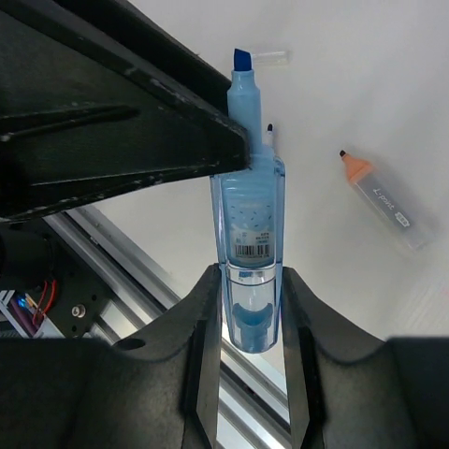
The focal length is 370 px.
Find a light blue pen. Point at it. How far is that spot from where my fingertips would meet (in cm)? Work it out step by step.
Where the fingertips would meet: at (252, 276), depth ≈ 14.9 cm
Light blue pen: at (249, 201), depth ≈ 12.6 cm
Ahead = object depth − fingertip depth = 12.6 − 14.9 = -2.3 cm
Right of the fingertips ≈ -0.1 cm
Down from the fingertips ≈ -2.9 cm
Distance = √(ahead² + right² + down²) = √((-2.3)² + (-0.1)² + (-2.9)²) = 3.7 cm
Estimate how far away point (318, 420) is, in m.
0.06
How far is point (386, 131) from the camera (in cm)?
30.2
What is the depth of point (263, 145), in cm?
12.4
